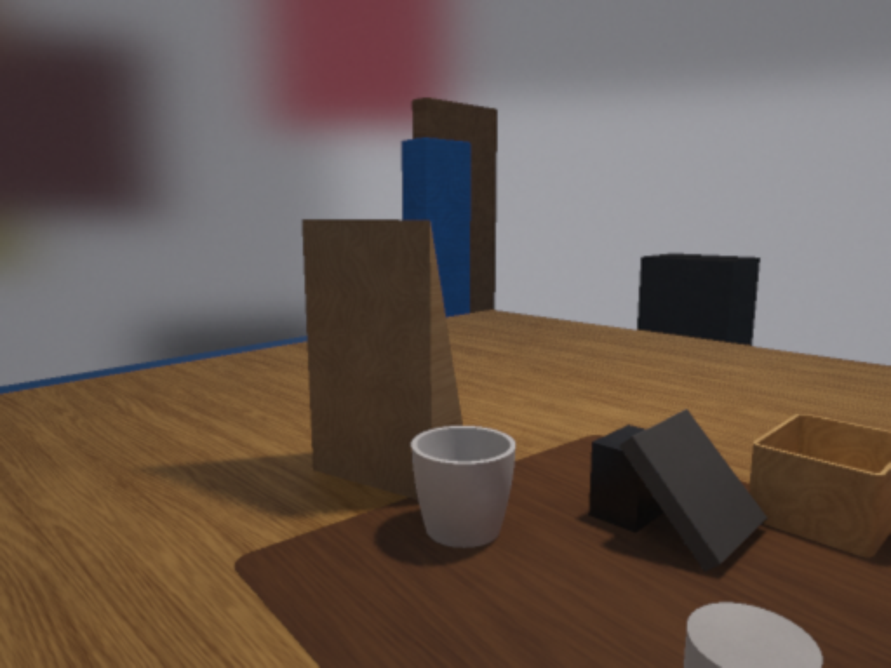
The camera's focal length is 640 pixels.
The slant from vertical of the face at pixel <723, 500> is 44°.
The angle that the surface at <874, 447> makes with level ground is 90°.
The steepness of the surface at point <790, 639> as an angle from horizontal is 0°.
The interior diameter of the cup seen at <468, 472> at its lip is 2.2 inches.
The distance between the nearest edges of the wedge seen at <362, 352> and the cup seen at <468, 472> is 0.3 inches.
